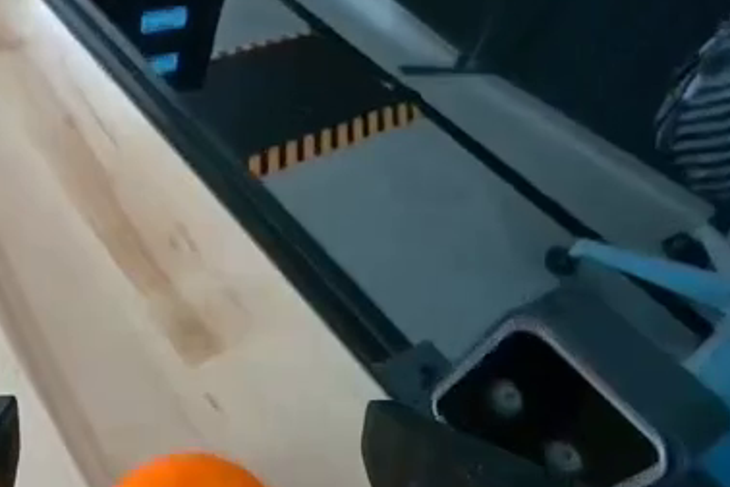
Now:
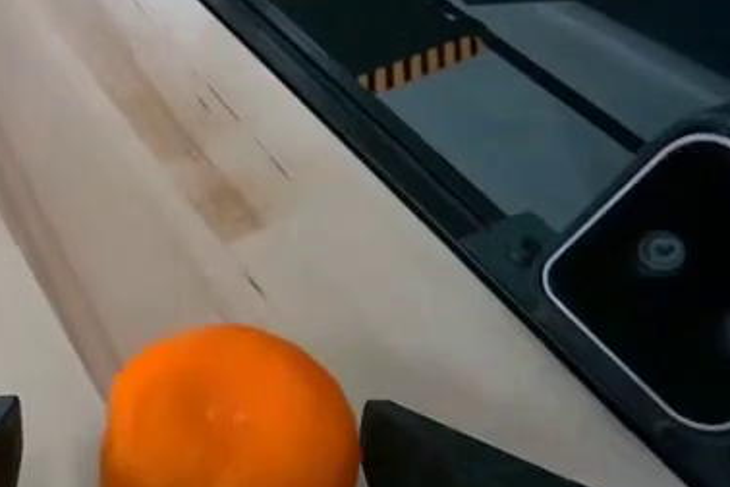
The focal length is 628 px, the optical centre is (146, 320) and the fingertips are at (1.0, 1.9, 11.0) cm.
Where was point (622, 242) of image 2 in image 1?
[481, 389]
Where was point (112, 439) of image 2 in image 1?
out of view
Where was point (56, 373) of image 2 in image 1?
[60, 482]
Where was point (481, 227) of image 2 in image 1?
[392, 353]
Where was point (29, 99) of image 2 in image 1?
[28, 234]
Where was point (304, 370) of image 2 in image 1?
out of view
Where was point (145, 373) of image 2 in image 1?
out of view
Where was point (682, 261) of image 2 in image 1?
[521, 407]
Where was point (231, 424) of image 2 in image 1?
out of view
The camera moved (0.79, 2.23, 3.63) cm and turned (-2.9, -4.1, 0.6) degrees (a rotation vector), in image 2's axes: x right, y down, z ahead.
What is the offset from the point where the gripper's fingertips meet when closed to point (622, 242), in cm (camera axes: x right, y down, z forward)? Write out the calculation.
Same point in image 1: (481, 389)
Lens distortion: small
With the camera's turn undone = (481, 389) rotated by (2.9, 4.1, -0.6) degrees = (540, 355)
Disparity in y = 355 - 242 = 113 px
Pixels from centre = 355 - 320 = 35 px
Depth = (focal length · move down - pixels from centre · move ahead) / disparity = (628 · 2.23 - 35 · 3.63) / 113 = (1400.44 - 127.05) / 113 = 1273.39 / 113 = 11.3 cm
Right of the camera = (x - centre x) · depth / focal length = (622 - 146) · 11.3 / 628 = 8.6 cm
Down from the camera = (y - centre y) · depth / focal length = (242 - 320) · 11.3 / 628 = -1.4 cm
From the fingertips = (right, down, depth) - fingertips = (8.6, -1.4, 11.3) - (1.0, 1.9, 11.0) = (7.6, -3.3, 0.3) cm
Between the fingers? no
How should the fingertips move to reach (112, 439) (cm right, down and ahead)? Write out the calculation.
Same point in image 1: out of view, so can't triangulate
Depth ≈ 9.7 cm
Right of the camera = (x - centre x) · depth / focal length = (112 - 146) · 9.7 / 628 = -0.5 cm
Down from the camera = (y - centre y) · depth / focal length = (439 - 320) · 9.7 / 628 = 1.8 cm
From the fingertips = (right, down, depth) - fingertips = (-0.5, 1.8, 9.7) - (1.0, 1.9, 11.0) = (-1.5, -0.1, -1.3) cm
Between the fingers? yes
